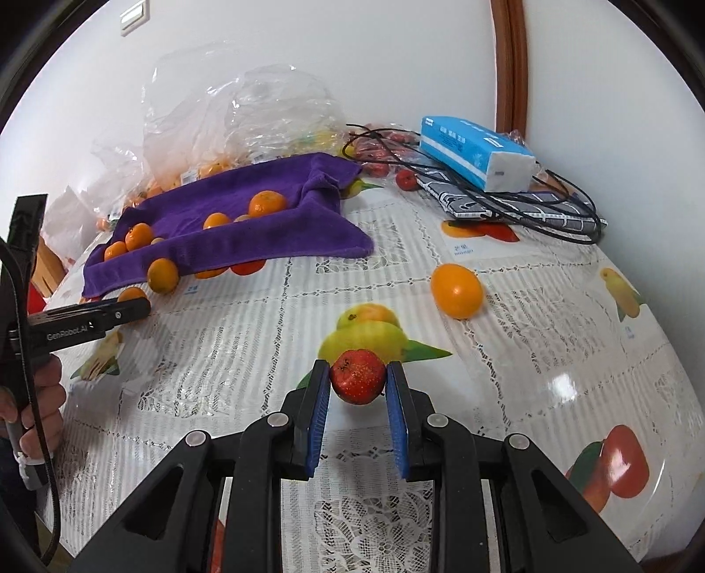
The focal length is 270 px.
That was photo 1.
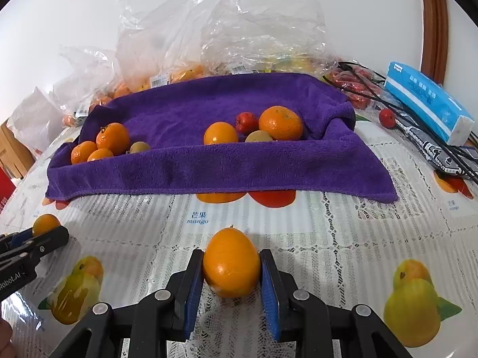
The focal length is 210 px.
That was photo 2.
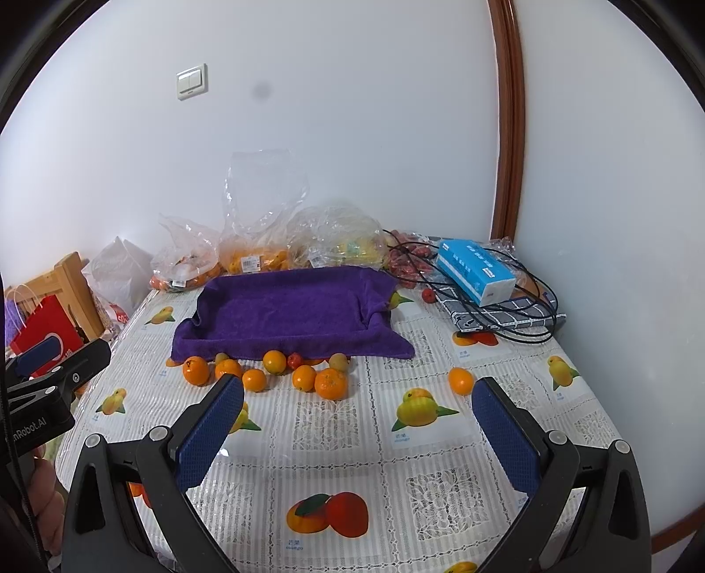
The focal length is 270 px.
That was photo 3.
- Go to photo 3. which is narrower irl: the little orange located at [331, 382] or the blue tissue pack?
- the little orange
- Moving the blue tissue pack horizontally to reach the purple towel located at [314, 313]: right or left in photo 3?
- left
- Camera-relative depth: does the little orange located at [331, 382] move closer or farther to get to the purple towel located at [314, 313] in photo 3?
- farther
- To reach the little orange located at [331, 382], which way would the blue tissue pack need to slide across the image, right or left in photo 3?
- left
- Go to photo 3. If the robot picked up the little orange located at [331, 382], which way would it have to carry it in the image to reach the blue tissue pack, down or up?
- up
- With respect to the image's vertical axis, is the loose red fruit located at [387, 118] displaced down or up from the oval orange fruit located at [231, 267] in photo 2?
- up
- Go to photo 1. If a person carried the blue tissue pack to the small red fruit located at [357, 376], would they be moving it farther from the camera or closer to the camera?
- closer
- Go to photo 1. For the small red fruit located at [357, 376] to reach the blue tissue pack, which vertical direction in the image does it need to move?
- up
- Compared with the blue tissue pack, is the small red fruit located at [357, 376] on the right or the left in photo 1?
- left
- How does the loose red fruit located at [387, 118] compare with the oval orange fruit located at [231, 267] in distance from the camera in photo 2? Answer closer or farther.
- farther
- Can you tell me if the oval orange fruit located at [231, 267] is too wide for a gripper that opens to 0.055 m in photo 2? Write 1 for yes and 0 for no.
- 0
